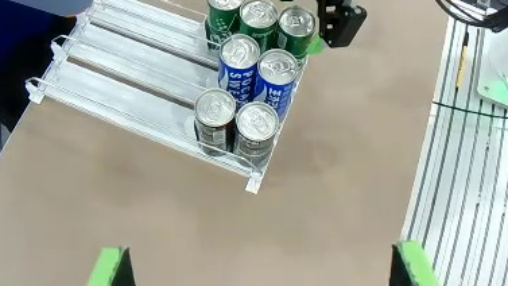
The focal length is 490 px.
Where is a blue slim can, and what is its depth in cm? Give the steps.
Position in the image: (278, 65)
Edges: (256, 77), (293, 88)
Size in the image = sqrt((293 - 256)^2 + (88 - 77)^2) = 39 px
Real size ≈ 4.7 cm
Distance from the camera = focal length * real size / size in the image = 490 * 4.7 / 39 = 59.1 cm
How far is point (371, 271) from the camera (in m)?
0.641
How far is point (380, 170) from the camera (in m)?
0.710
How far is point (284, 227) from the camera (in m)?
0.660
